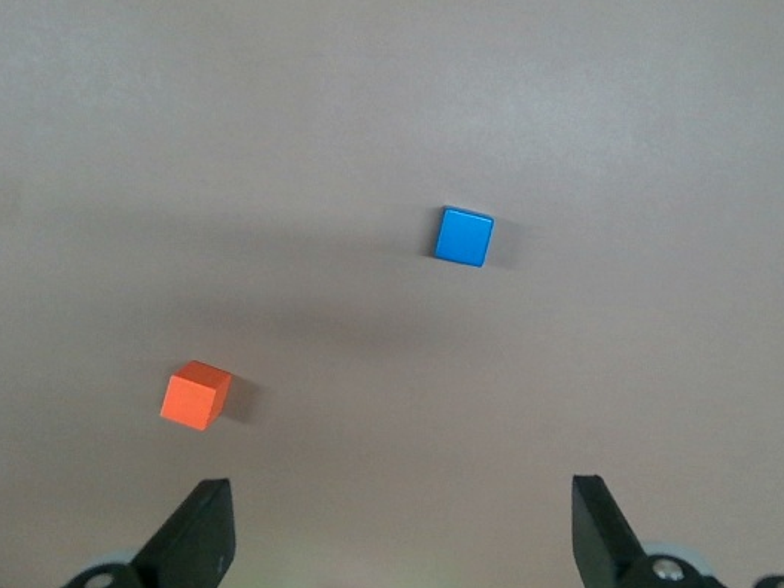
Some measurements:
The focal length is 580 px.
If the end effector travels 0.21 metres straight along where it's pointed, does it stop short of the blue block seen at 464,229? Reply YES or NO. YES
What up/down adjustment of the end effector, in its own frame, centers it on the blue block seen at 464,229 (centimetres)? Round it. up: 6 centimetres
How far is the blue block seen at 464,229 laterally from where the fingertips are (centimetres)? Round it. right: 4 centimetres
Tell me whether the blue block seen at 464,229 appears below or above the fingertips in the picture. above
